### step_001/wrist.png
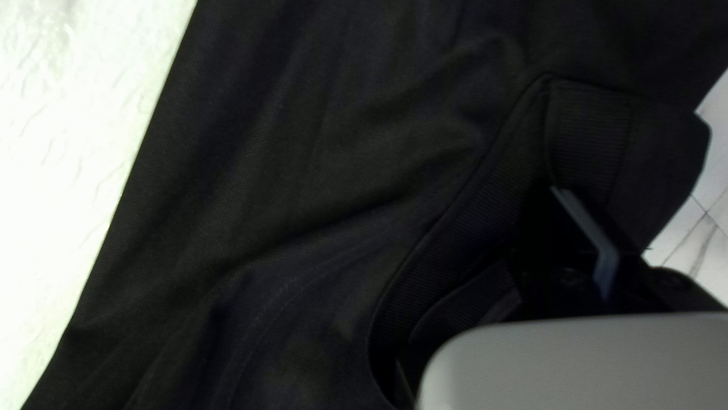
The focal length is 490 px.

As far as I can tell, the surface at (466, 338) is 7.7 cm from the camera.
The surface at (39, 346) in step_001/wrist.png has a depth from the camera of 16.5 cm.
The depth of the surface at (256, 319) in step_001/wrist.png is 16.2 cm.
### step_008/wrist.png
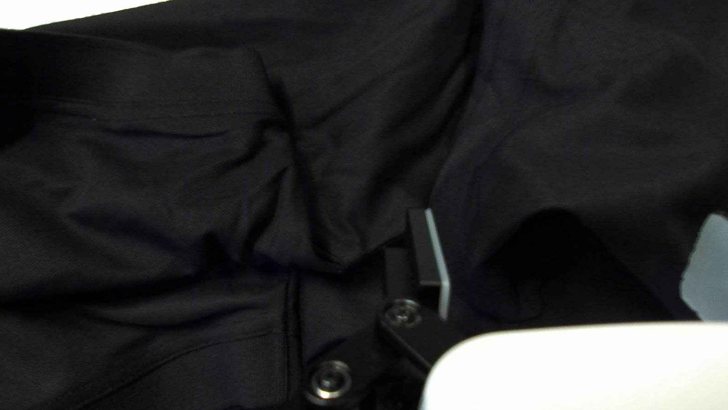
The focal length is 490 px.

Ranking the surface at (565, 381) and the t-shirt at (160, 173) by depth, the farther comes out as the t-shirt at (160, 173).
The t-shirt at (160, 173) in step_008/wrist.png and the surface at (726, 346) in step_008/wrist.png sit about 18.6 cm from each other.
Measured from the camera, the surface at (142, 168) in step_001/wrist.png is 15.2 cm away.
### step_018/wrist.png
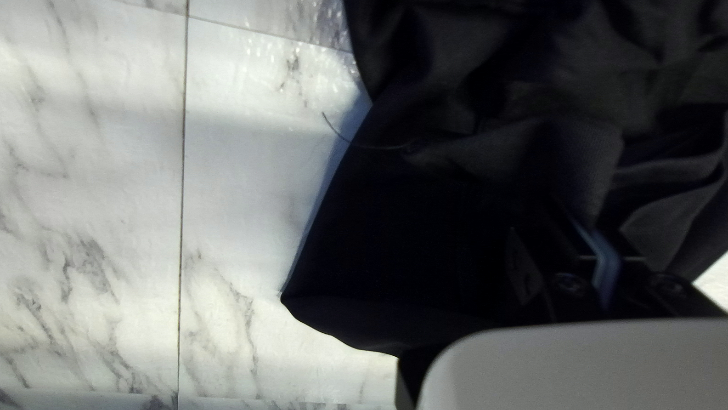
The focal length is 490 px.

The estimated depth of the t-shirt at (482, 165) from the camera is 20.1 cm.
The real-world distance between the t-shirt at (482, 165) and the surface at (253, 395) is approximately 28.5 cm.
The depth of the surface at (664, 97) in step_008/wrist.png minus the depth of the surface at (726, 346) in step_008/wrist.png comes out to 10.9 cm.
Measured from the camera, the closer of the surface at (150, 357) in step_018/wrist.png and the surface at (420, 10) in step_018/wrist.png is the surface at (420, 10) in step_018/wrist.png.
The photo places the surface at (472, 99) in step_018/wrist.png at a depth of 19.3 cm.
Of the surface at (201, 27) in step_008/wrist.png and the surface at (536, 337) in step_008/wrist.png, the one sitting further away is the surface at (201, 27) in step_008/wrist.png.
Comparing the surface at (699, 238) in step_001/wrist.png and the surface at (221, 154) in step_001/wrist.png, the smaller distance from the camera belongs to the surface at (221, 154) in step_001/wrist.png.
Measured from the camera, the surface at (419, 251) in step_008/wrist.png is 11.5 cm away.
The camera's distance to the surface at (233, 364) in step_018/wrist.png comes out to 34.8 cm.
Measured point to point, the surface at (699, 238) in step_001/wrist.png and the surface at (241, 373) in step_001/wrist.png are 23.4 cm apart.
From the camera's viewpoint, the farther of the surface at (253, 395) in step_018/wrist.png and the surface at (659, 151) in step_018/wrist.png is the surface at (253, 395) in step_018/wrist.png.
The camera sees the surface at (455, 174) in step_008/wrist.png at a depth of 21.1 cm.
